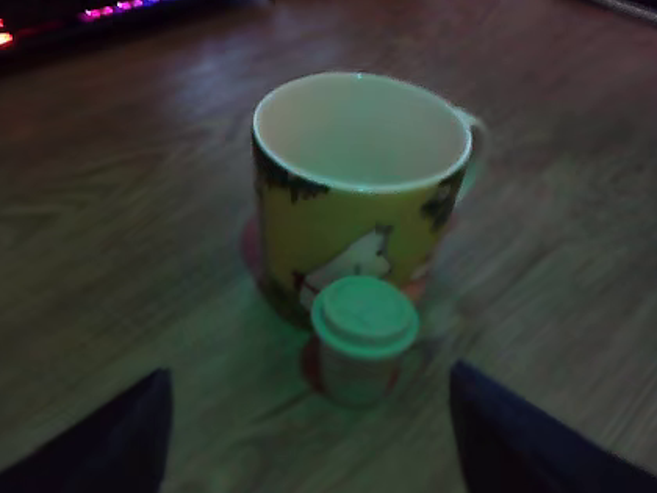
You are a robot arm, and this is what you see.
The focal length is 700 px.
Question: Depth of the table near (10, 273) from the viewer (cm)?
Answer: 30.1 cm

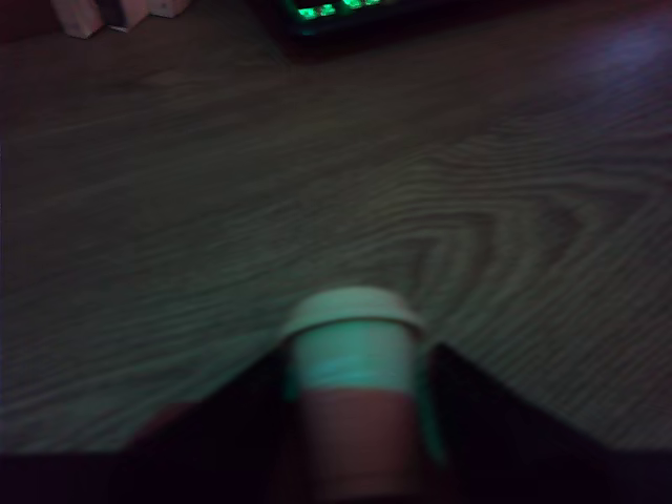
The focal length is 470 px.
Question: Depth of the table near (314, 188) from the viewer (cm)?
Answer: 18.7 cm

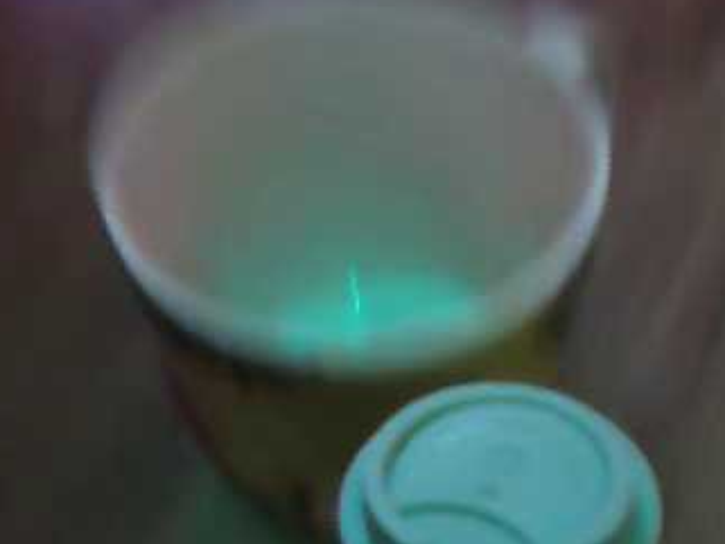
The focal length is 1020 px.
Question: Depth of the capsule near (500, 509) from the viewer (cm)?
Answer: 10.9 cm

